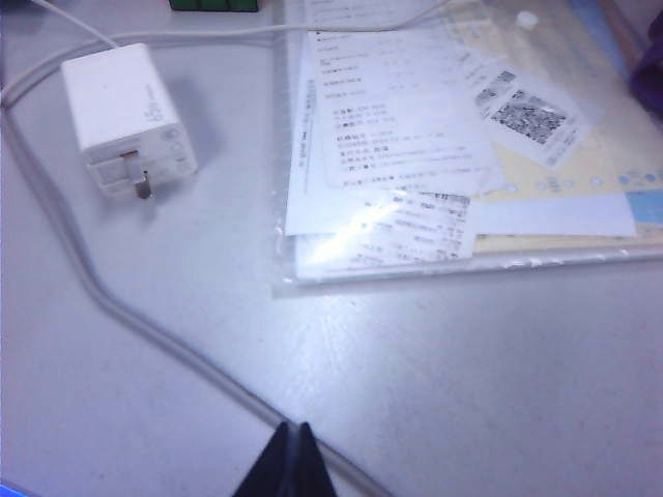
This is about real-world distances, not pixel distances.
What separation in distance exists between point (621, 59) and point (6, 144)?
13.19 inches

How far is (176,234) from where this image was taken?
209 mm

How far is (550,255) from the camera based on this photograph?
0.199 m

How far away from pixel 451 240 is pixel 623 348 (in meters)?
0.075

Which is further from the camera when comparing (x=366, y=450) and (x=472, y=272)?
(x=472, y=272)

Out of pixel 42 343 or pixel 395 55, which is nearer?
pixel 42 343

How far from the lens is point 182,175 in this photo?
22.7cm

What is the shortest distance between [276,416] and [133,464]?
4.8 cm

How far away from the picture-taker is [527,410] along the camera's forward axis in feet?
0.544

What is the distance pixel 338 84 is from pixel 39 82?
16.9cm

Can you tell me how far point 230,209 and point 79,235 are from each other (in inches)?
2.60

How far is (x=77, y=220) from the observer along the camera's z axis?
8.39 inches

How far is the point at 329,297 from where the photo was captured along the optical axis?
19.1 centimetres

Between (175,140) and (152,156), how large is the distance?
1.3 centimetres

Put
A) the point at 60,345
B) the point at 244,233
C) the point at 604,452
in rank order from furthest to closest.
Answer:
the point at 244,233 → the point at 60,345 → the point at 604,452

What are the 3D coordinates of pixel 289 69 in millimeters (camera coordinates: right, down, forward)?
(-27, -101, 269)

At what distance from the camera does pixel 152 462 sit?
0.513ft

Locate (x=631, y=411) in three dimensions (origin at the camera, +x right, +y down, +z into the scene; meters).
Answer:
(0.103, 0.058, 0.166)

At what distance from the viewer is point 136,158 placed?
0.210 meters

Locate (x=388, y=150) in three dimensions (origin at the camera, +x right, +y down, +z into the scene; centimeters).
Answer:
(2.5, -4.7, 22.8)

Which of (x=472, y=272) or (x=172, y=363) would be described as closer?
(x=172, y=363)

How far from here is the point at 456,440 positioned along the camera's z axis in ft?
0.526

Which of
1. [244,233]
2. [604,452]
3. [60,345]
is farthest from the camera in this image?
[244,233]
